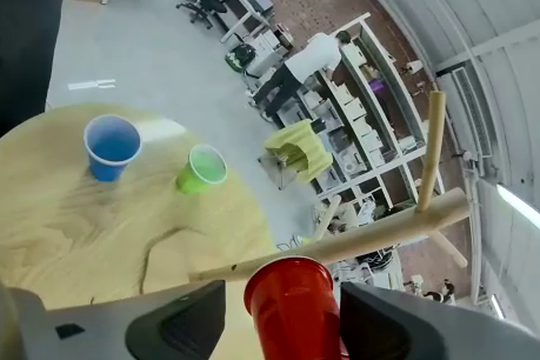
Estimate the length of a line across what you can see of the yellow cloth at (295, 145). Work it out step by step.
True span ≈ 55.8 cm
Endpoints: (284, 129), (316, 175)
Span in the image = √((316 - 284)² + (175 - 129)²) = 56 px
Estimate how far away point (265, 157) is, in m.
2.094
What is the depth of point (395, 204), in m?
3.216
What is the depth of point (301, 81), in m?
2.071
